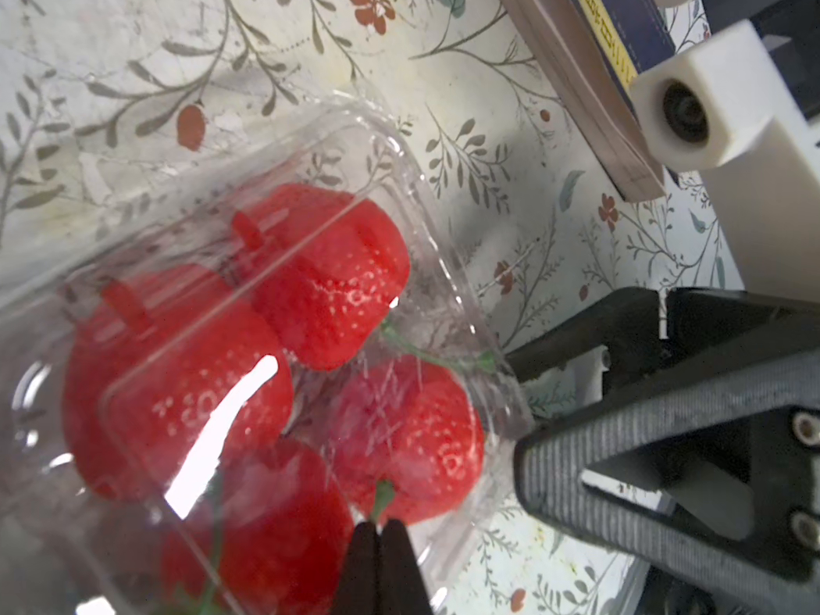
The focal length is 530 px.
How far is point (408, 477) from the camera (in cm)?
10.7
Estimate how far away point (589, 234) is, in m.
0.252
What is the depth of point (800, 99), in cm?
12.6
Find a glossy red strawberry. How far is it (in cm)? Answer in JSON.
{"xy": [404, 423], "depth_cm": 10.8}
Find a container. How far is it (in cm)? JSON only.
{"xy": [217, 481], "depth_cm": 9.0}
